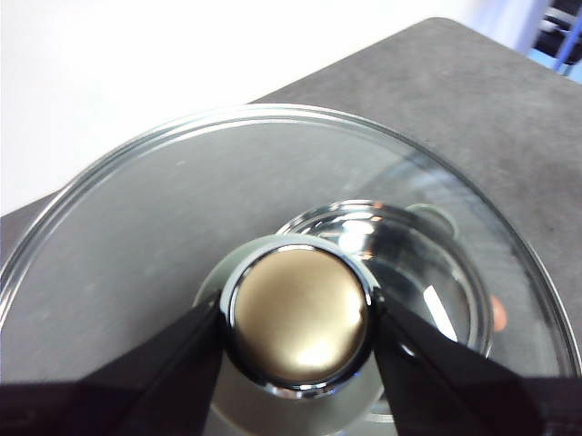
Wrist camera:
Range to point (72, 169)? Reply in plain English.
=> Point (72, 169) is at a depth of 65.3 cm.
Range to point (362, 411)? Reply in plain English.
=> Point (362, 411) is at a depth of 12.8 cm.
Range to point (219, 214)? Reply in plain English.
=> Point (219, 214) is at a depth of 57.5 cm.
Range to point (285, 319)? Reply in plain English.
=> Point (285, 319) is at a depth of 10.9 cm.
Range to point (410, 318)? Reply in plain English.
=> Point (410, 318) is at a depth of 10.6 cm.
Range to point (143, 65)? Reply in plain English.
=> Point (143, 65) is at a depth of 62.7 cm.
